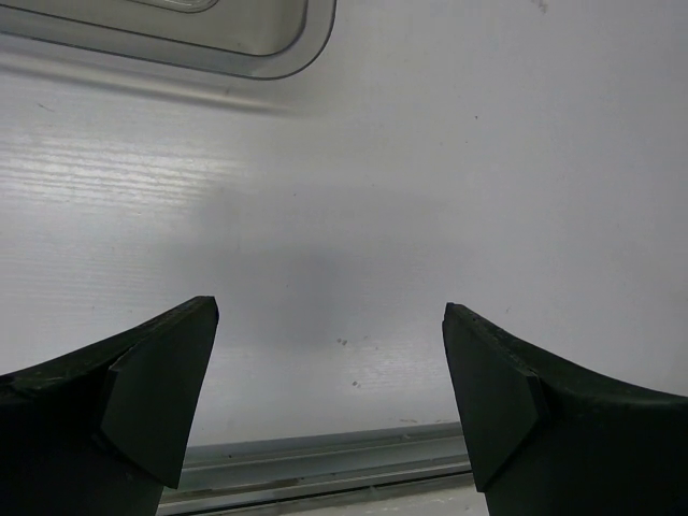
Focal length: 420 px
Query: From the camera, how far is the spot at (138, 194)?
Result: Roughly 289 mm.
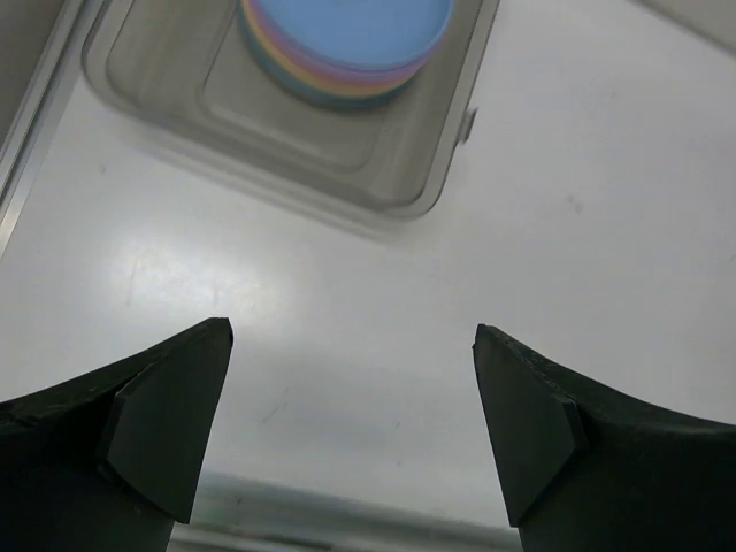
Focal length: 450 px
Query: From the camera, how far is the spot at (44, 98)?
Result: Roughly 399 mm.
